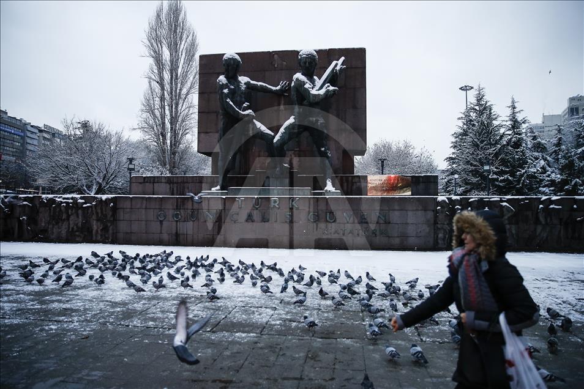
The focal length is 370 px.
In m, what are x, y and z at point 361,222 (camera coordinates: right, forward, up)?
(2.00, 10.55, -0.82)

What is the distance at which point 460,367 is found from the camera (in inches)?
84.7

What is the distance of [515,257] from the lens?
359 inches

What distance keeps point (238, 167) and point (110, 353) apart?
1001 cm

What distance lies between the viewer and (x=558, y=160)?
27.3 metres

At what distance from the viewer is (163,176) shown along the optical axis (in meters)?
12.9

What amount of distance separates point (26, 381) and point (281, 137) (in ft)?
31.1

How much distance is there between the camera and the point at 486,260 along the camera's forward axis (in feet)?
6.84

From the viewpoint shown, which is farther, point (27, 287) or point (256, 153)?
point (256, 153)

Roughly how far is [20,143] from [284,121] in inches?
364

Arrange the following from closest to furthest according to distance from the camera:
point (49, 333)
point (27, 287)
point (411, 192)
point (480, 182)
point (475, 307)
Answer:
point (475, 307) → point (49, 333) → point (27, 287) → point (411, 192) → point (480, 182)

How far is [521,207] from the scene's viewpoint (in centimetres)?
1016

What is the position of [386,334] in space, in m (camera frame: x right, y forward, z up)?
(1.06, 4.09, -1.56)

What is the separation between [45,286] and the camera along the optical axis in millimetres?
5992

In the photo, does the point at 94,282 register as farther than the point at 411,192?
No

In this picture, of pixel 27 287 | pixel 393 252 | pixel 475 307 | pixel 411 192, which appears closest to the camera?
pixel 475 307

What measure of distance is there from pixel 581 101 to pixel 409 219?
17.3 m

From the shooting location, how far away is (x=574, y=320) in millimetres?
4555

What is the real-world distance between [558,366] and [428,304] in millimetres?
1947

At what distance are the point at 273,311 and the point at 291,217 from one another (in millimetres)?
5819

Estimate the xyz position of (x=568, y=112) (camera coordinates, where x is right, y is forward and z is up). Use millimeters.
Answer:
(21317, 28250, 6303)

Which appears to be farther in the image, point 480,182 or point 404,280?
point 480,182

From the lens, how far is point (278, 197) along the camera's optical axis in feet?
35.1
